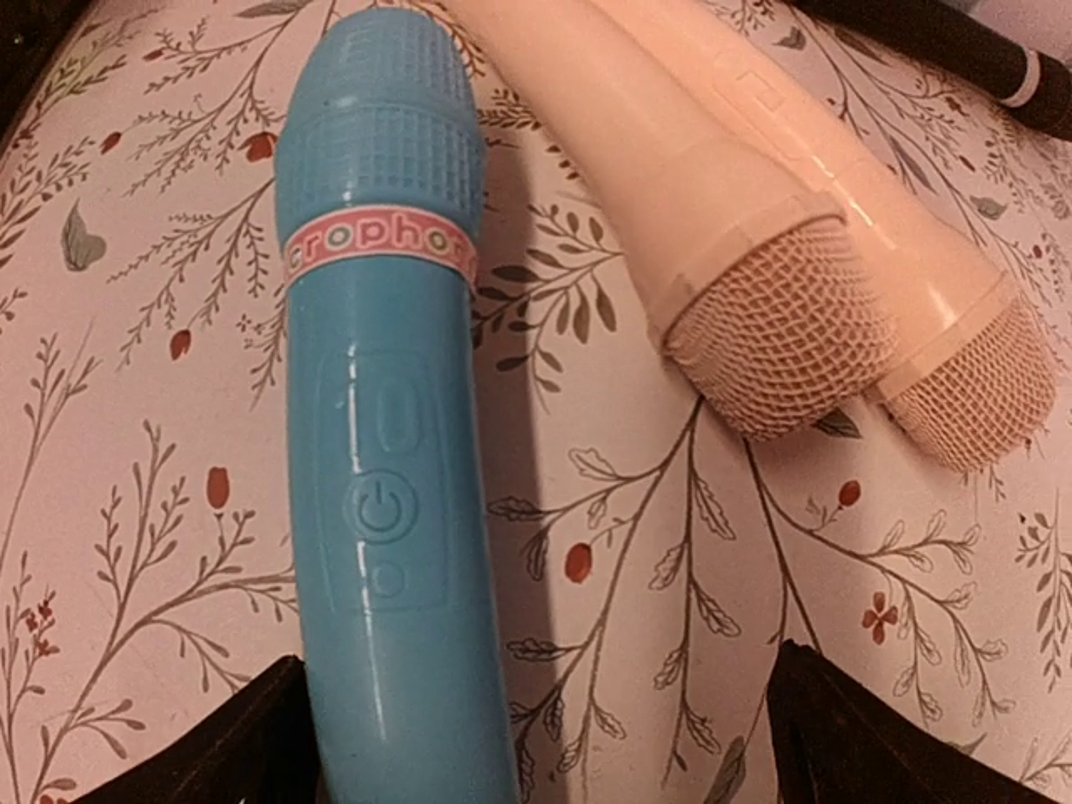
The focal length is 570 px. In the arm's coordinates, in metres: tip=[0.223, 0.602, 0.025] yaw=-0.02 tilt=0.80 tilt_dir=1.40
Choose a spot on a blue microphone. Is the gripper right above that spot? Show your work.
Blue microphone: pixel (381, 158)
Going straight down, the gripper lands at: (536, 682)
Error right in the picture ≈ -0.031 m
Error up in the picture ≈ 0.088 m
Picture right, in the arm's axes = (cos(yaw), sin(yaw)) = (cos(-0.02), sin(-0.02)) = (1.000, -0.020)
Picture up, in the arm's axes = (-sin(yaw), cos(yaw)) = (0.020, 1.000)
Move = error right × picture right + error up × picture up = -0.031 × (1.000, -0.020) + 0.088 × (0.020, 1.000) = (-0.029, 0.089) m
Target = tip + move = (0.223, 0.602) + (-0.029, 0.089) = (0.194, 0.691) m
Distance to move = √((-0.029)² + 0.089²) = 0.094 m
Lined up (within 0.02 m)? 0.094 ≥ 0.02, so no
